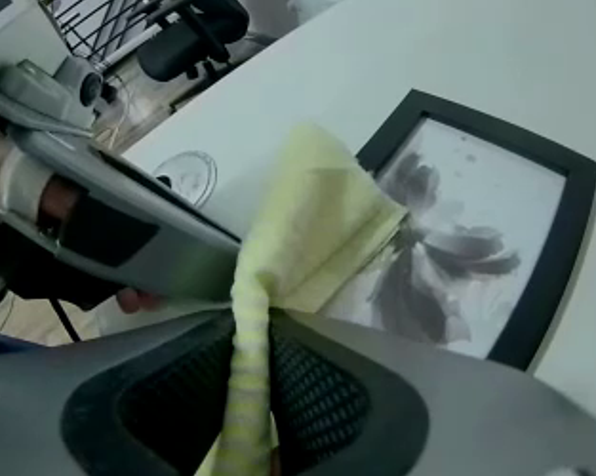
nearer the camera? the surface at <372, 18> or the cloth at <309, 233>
cloth at <309, 233>
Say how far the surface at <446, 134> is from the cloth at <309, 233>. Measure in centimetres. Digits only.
9.5
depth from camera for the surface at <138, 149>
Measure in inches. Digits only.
8.9
